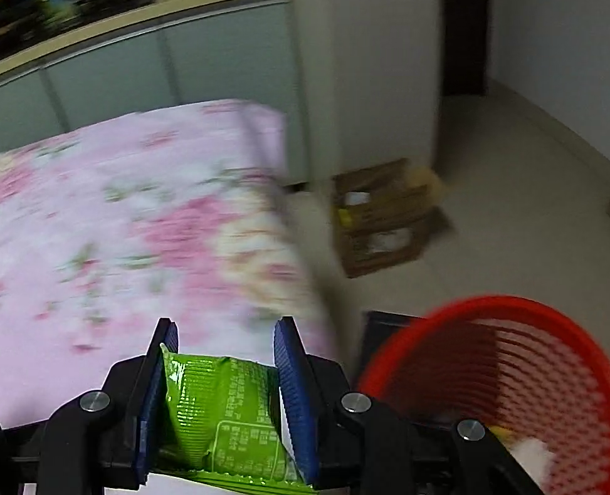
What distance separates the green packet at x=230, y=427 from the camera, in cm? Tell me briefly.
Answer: From where the picture was taken, the green packet at x=230, y=427 is about 8 cm away.
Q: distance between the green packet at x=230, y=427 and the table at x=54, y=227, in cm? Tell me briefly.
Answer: As the crow flies, the green packet at x=230, y=427 to the table at x=54, y=227 is 33 cm.
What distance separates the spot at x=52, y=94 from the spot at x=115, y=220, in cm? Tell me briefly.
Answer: The 3D distance between the spot at x=52, y=94 and the spot at x=115, y=220 comes to 90 cm.
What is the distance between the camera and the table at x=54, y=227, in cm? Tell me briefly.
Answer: Measured from the camera, the table at x=54, y=227 is 31 cm away.
